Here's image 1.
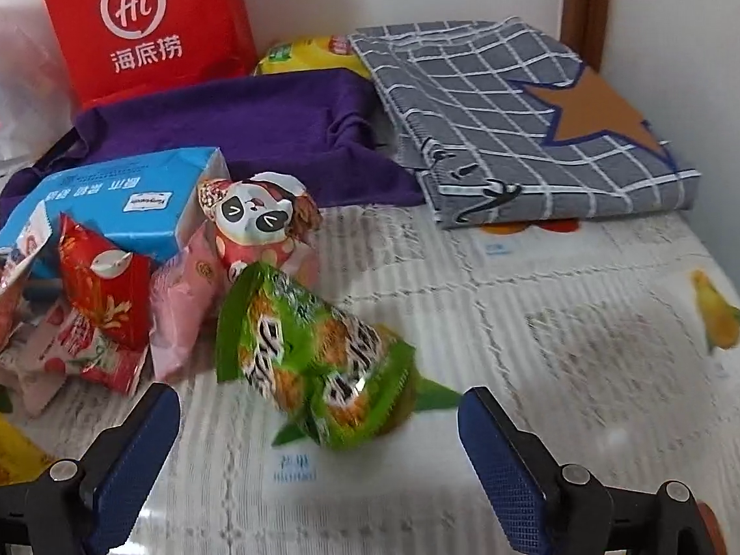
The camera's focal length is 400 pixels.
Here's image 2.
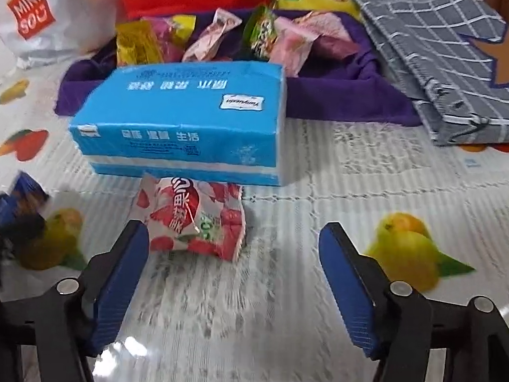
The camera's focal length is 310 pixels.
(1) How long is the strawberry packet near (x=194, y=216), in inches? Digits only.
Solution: 3.0
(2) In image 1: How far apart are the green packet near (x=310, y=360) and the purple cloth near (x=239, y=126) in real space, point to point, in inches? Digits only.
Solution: 12.1
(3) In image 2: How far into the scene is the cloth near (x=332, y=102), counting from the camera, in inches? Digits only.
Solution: 10.0
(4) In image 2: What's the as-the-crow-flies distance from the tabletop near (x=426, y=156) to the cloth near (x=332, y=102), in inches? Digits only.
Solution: 3.7
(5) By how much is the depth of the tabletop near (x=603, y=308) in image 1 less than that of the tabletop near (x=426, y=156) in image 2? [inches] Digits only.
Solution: 1.3
